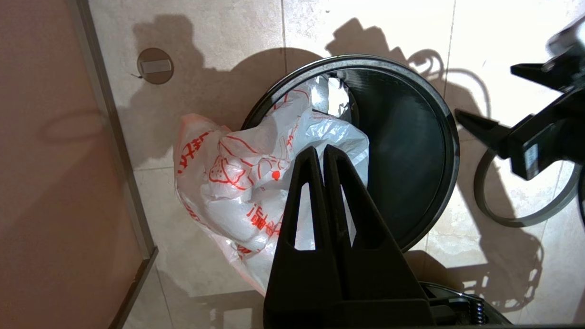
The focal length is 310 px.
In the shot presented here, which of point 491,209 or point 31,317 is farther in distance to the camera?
point 491,209

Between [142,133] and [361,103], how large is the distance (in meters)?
0.408

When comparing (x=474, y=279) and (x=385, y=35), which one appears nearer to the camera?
(x=385, y=35)

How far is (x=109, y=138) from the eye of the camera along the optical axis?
526 mm

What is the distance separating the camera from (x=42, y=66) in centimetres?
38.2

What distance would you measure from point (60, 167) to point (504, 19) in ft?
2.504

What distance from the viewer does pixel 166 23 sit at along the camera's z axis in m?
0.506

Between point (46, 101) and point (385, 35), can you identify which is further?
point (385, 35)

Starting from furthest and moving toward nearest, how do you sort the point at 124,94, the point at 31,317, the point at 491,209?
the point at 491,209 → the point at 124,94 → the point at 31,317

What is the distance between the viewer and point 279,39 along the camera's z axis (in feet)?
1.763

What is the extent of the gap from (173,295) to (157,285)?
0.042 meters

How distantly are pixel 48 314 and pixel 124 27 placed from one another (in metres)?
0.426

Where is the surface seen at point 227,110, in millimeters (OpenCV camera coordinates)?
(-120, -99, 571)

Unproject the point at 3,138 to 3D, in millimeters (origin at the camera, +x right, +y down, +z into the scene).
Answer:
(-298, -27, 317)

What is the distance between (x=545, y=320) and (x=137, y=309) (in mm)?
1101

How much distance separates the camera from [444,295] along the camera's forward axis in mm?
590

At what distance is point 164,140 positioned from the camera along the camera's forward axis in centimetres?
58.1

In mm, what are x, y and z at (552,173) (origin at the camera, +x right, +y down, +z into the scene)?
(597, 20, 701)

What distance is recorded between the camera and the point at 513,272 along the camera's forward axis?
0.789 meters

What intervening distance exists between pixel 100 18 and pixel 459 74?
642mm

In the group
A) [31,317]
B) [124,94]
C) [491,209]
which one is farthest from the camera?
[491,209]

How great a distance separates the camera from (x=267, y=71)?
55.4 cm

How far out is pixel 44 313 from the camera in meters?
0.350
